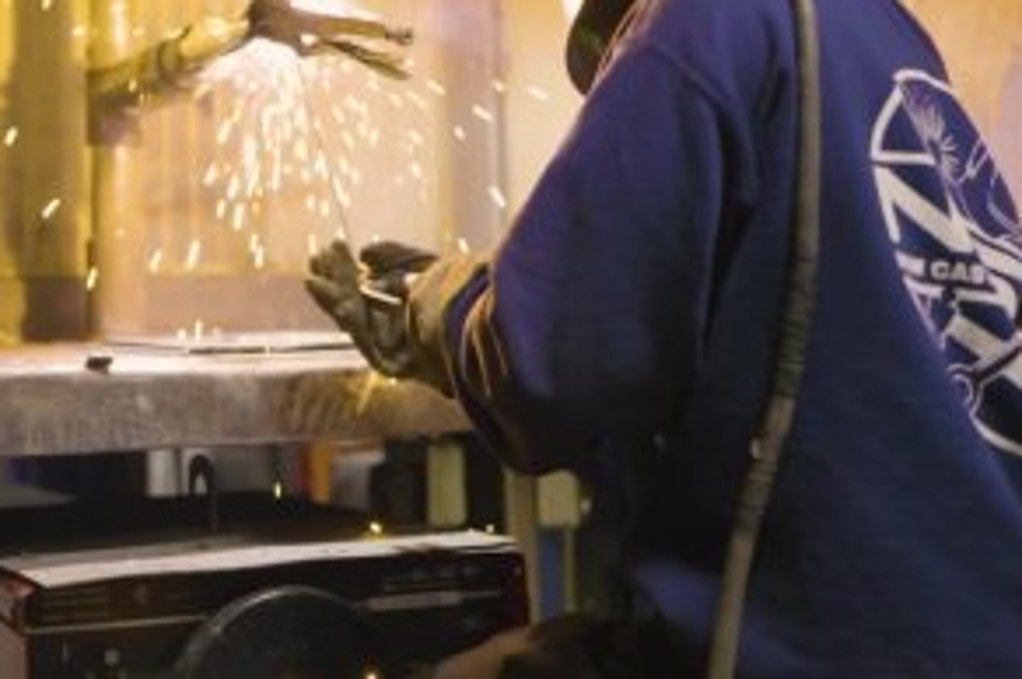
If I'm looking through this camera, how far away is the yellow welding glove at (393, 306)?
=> about 7.5 feet
